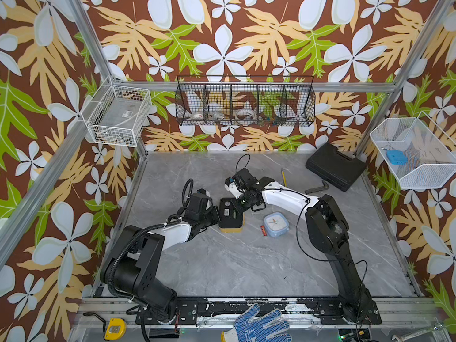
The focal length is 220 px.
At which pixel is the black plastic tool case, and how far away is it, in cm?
(342, 170), 110.4 cm
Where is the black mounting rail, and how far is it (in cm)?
(301, 310), 76.8 cm
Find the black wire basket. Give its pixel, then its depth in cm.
(206, 99), 98.4 cm
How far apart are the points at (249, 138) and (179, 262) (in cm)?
69.0
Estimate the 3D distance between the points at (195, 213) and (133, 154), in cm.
64.8
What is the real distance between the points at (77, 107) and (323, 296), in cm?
107.0
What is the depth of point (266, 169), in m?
1.167
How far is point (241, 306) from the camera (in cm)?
77.1
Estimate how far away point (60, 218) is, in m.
0.673
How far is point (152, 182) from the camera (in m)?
1.111
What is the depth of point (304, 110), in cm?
101.6
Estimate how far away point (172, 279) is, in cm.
82.8
